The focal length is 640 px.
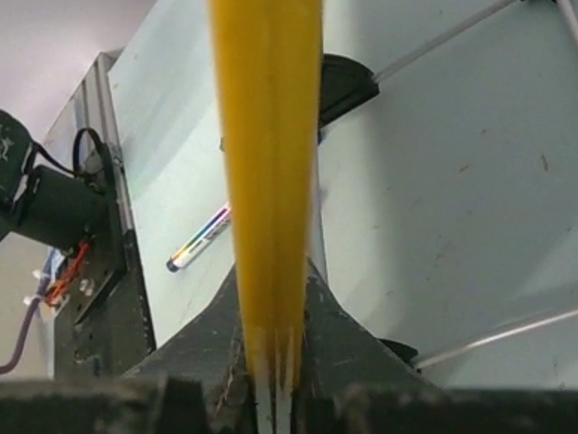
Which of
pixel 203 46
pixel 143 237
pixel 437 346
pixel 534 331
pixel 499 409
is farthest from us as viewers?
pixel 203 46

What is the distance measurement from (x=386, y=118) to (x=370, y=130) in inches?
0.44

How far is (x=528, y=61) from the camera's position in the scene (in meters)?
0.272

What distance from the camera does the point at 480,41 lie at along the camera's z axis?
0.298 metres

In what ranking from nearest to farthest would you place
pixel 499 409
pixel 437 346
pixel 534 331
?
1. pixel 499 409
2. pixel 534 331
3. pixel 437 346

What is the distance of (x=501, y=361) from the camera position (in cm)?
23.0

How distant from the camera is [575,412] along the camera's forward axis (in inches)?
1.36

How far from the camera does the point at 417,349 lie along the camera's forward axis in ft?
0.853

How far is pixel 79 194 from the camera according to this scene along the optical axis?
541 millimetres

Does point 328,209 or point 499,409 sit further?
point 328,209

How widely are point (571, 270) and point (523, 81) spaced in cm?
8.9

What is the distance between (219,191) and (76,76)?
47.5cm

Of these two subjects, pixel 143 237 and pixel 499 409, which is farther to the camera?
pixel 143 237

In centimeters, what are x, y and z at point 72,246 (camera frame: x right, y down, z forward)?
(-18.7, 2.5, 55.2)

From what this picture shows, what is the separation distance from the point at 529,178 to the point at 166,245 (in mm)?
285

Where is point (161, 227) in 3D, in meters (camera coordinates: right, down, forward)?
(-0.096, 0.007, 0.482)

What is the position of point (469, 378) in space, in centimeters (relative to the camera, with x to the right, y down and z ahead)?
(6.6, 5.9, 23.8)

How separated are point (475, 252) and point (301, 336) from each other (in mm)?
181

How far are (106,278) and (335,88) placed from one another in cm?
25.1

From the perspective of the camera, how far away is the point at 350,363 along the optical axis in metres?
0.082

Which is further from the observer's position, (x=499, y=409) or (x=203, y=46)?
(x=203, y=46)

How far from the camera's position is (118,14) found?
30.59 inches

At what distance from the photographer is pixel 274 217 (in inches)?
2.61
